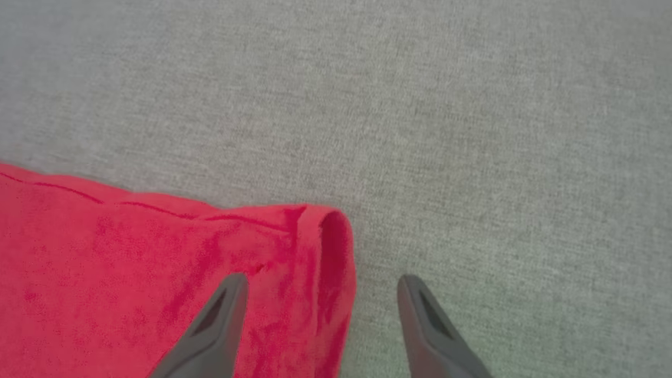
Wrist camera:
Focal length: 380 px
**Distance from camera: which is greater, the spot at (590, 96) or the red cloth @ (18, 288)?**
That would be the spot at (590, 96).

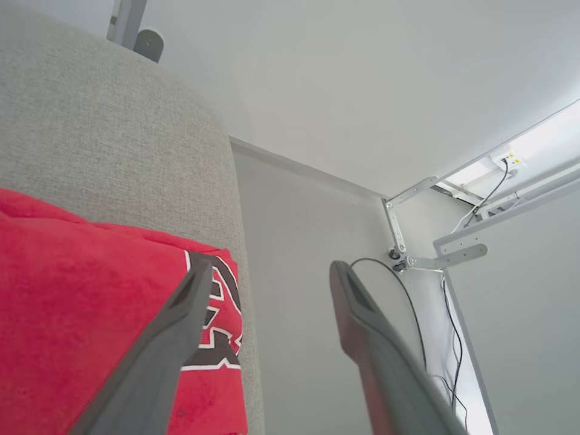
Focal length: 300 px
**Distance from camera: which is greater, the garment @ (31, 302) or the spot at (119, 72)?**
That would be the spot at (119, 72).

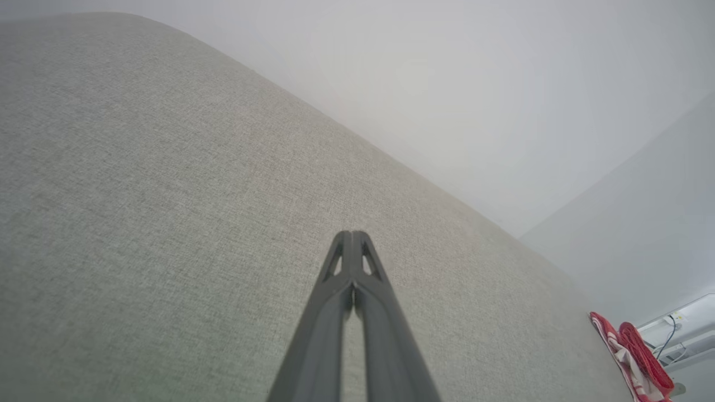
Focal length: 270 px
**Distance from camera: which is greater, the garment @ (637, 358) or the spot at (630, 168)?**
That would be the spot at (630, 168).

